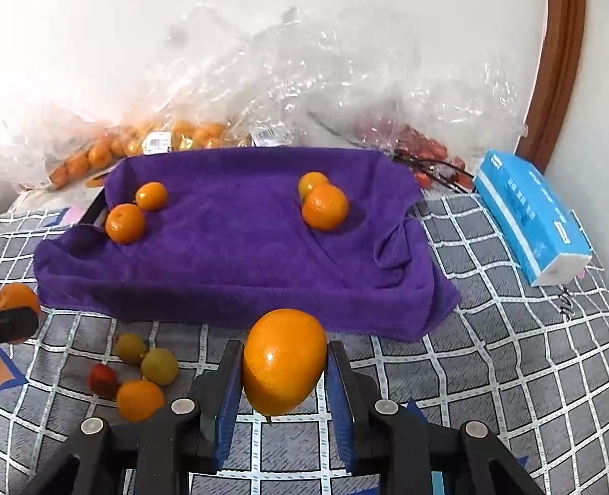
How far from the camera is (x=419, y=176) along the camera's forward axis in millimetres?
350

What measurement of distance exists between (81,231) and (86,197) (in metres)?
0.134

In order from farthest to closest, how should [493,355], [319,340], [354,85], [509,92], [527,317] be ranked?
[509,92] > [354,85] > [527,317] > [493,355] > [319,340]

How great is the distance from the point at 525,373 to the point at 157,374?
0.277m

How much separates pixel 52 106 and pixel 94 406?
0.408 meters

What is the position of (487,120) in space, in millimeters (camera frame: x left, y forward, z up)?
(-271, 363, 192)

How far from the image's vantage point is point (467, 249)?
27.7 centimetres

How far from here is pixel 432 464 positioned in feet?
0.197

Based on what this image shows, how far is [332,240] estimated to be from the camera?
0.906 feet

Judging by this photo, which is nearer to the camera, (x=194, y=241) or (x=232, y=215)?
(x=194, y=241)

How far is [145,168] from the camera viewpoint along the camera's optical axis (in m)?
0.335

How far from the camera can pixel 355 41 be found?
1.153ft

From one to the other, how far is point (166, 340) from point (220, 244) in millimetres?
103

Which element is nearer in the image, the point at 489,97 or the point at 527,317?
the point at 527,317

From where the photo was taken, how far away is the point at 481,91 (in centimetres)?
34.1

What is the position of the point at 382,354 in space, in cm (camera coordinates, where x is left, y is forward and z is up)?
(-5.6, 20.0, -7.4)

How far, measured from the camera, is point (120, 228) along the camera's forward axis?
0.254 m

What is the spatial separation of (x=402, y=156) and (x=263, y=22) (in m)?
0.280

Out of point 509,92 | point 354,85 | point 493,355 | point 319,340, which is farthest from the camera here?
point 509,92

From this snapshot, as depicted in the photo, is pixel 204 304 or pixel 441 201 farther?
pixel 441 201

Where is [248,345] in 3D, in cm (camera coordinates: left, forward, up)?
(2.0, 10.4, -3.5)

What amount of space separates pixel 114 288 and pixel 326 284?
0.549ft

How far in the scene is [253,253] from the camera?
26.5cm
